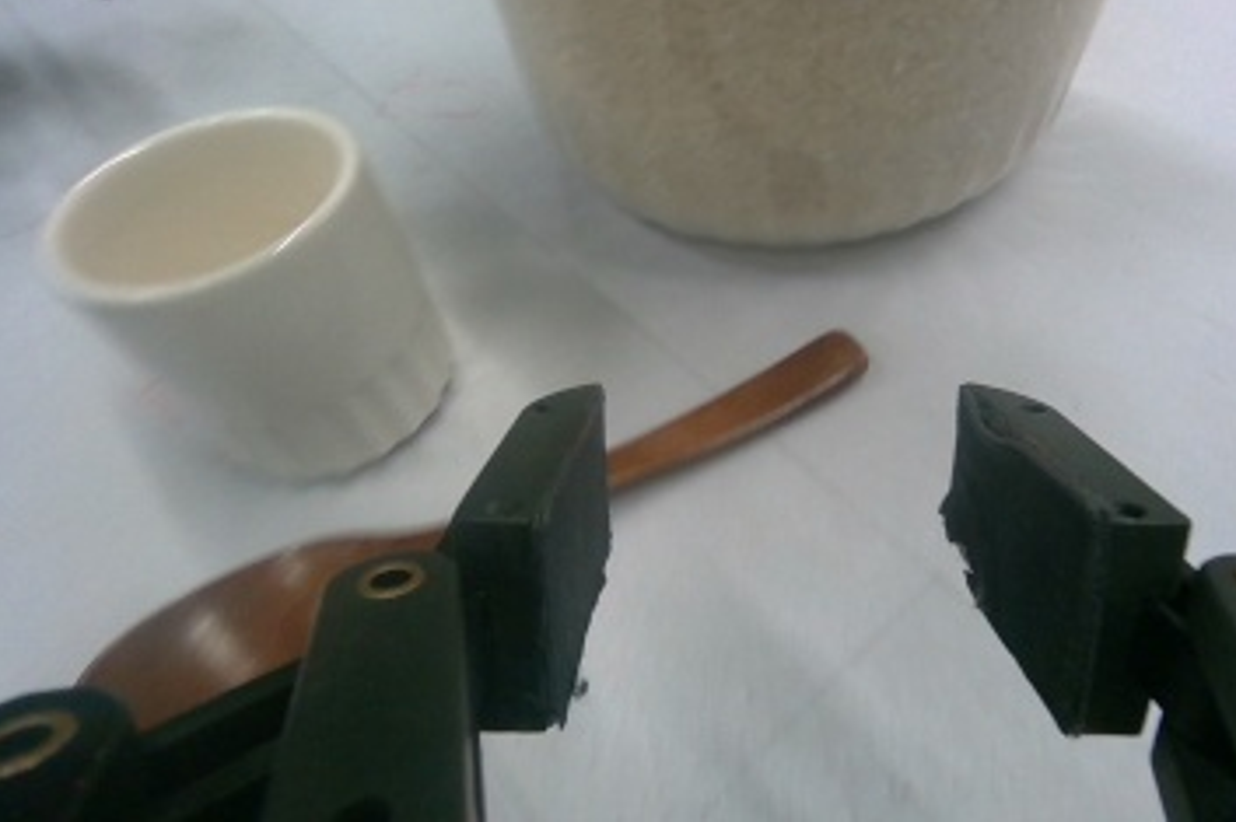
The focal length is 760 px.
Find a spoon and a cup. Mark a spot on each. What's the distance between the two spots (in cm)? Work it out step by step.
Spoon: pixel (232, 631), depth: about 15.1 cm
Cup: pixel (236, 309), depth: about 14.4 cm
Gap in the image plane: about 6.4 cm
Depth gap = 15.1 - 14.4 = 0.7 cm
Distance = sqrt(gap in the image plane^2 + depth gap^2) = sqrt(6.4^2 + 0.7^2) = 6.4 cm
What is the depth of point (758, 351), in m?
0.208
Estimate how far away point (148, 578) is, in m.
0.180
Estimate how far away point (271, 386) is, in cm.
16.1
